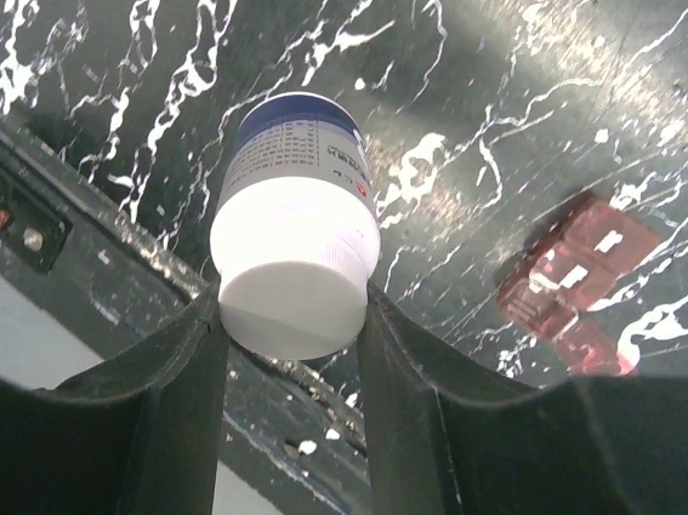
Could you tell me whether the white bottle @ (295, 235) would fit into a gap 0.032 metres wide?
no

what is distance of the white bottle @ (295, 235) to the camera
11.9 centimetres, roughly.

